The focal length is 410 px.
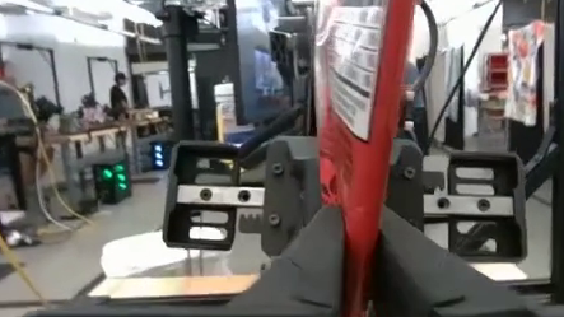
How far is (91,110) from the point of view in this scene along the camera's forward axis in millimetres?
5343

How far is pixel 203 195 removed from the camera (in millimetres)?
214

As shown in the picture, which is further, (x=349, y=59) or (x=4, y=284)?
(x=4, y=284)

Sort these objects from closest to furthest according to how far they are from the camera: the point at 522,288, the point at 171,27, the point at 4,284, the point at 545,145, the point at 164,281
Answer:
the point at 545,145 < the point at 522,288 < the point at 164,281 < the point at 171,27 < the point at 4,284

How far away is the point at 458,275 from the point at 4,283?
3.486 m

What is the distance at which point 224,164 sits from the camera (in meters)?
0.217

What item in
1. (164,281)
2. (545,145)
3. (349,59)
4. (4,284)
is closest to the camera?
(349,59)

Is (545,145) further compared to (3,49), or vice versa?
(3,49)

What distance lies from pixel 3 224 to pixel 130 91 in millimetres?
2350

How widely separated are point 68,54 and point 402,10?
595.6 cm

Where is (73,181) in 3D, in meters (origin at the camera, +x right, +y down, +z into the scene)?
(-2.239, 0.247, 4.624)

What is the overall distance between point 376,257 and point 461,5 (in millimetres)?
5643

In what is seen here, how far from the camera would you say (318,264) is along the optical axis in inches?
2.81

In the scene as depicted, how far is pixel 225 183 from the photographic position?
215 millimetres

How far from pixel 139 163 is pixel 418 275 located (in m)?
5.886

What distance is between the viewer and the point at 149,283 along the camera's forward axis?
2.386ft

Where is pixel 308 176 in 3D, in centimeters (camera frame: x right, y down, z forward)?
(1.4, 0.9, 20.5)

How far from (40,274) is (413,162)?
3.386 meters

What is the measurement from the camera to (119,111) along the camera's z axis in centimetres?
549.5

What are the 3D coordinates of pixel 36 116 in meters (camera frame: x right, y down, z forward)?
(-2.443, -0.421, 4.303)

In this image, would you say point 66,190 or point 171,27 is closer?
point 171,27

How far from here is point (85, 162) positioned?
476.1cm

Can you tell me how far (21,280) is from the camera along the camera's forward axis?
114.74 inches
